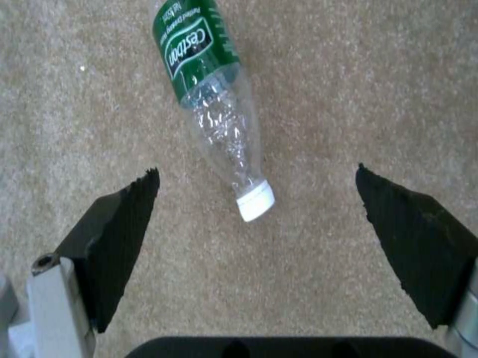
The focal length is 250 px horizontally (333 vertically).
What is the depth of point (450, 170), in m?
0.231
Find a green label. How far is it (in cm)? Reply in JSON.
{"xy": [196, 47], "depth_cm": 19.7}
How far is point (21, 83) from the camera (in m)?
0.275
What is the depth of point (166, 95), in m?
0.262
